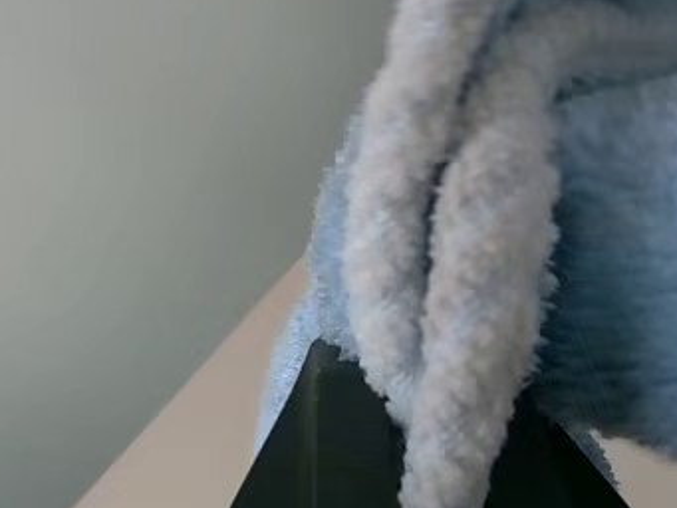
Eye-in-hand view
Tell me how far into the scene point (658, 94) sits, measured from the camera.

Around 0.069 m.

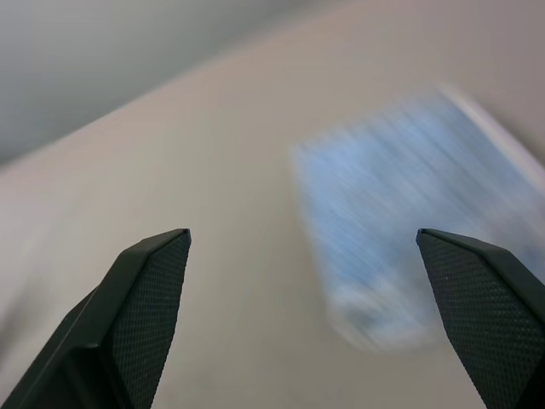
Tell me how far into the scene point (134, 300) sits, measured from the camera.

Around 0.065 m.

